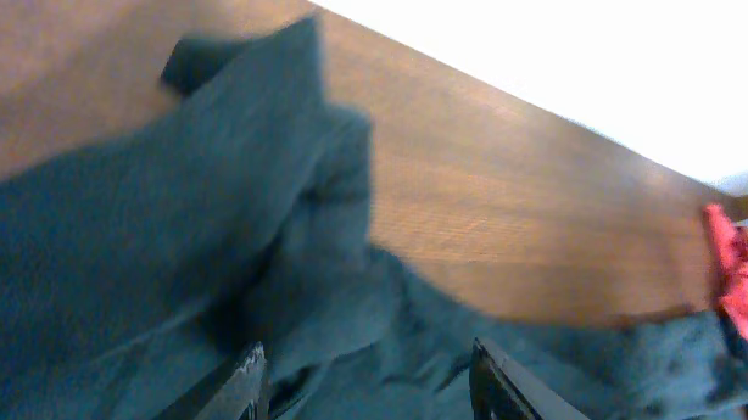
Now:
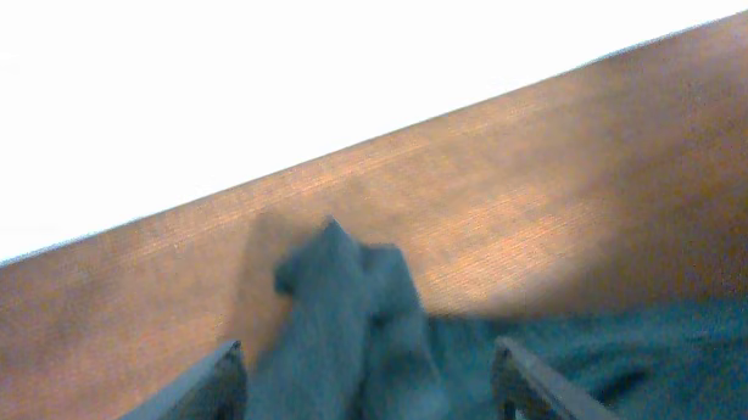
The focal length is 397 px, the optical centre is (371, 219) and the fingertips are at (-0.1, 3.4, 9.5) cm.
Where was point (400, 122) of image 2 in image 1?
[415, 43]
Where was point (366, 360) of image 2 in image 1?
[278, 236]
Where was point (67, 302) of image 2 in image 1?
out of view
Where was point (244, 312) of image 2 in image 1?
[90, 89]
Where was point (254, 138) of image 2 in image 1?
out of view
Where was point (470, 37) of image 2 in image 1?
out of view
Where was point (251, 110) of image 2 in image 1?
out of view
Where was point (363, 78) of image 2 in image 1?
out of view
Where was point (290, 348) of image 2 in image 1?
[165, 161]
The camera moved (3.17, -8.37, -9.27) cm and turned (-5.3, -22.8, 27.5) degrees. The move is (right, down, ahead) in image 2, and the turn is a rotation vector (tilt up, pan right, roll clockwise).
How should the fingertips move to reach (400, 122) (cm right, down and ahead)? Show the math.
In image 1: (415, 43)
Lens distortion: small
Without the rotation = (415, 43) rotated by (5.3, 22.8, -27.5) degrees = (477, -61)
Parallax in y = -61 - 122 = -183 px
Pixels from centre = -61 - 219 = -280 px
Depth = (focal length * move down - pixels from centre * move ahead) / parallax = (397 * (-8.37) - (-280) * (-9.27)) / (-183) = (-3322.89 - 2595.6) / (-183) = -5918.49 / (-183) = 32.3 cm
Right of the camera = (x - centre x) * depth / focal length = (400 - 371) * 32.3 / 397 = 2.4 cm
Down from the camera = (y - centre y) * depth / focal length = (122 - 219) * 32.3 / 397 = -7.9 cm
From the fingertips = (right, down, depth) - fingertips = (2.4, -7.9, 32.3) - (-0.1, 3.4, 9.5) = (2.5, -11.3, 22.8) cm
Would the fingertips close on that exact spot? no
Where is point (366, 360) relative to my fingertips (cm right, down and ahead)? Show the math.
In image 1: (278, 236)
Lens distortion: small
Without the rotation = (278, 236) rotated by (5.3, 22.8, -27.5) degrees = (442, 203)
Parallax in y = 203 - 360 = -157 px
Pixels from centre = 203 - 219 = -16 px
Depth = (focal length * move down - pixels from centre * move ahead) / parallax = (397 * (-8.37) - (-16) * (-9.27)) / (-157) = (-3322.89 - 148.32) / (-157) = -3471.21 / (-157) = 22.1 cm
Right of the camera = (x - centre x) * depth / focal length = (366 - 371) * 22.1 / 397 = -0.3 cm
Down from the camera = (y - centre y) * depth / focal length = (360 - 219) * 22.1 / 397 = 7.8 cm
From the fingertips = (right, down, depth) - fingertips = (-0.3, 7.8, 22.1) - (-0.1, 3.4, 9.5) = (-0.2, 4.4, 12.6) cm
Would the fingertips close on that exact spot? no
